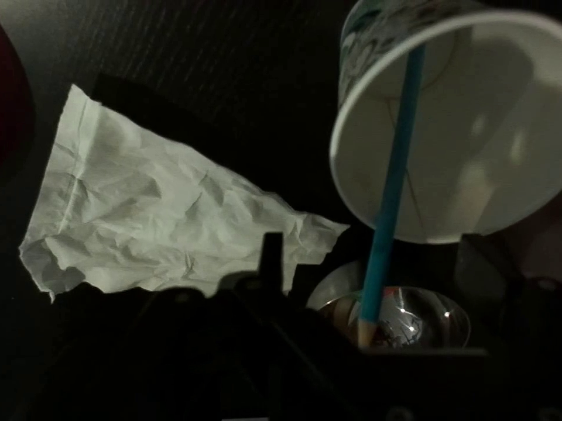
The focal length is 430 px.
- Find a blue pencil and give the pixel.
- <391, 187>
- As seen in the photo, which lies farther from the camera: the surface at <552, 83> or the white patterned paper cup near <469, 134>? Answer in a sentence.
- The white patterned paper cup near <469, 134> is the farther one.
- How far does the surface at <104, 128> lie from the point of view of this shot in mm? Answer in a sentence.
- It's 246 millimetres away.
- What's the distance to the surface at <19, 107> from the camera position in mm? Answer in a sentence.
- I'd estimate 255 millimetres.
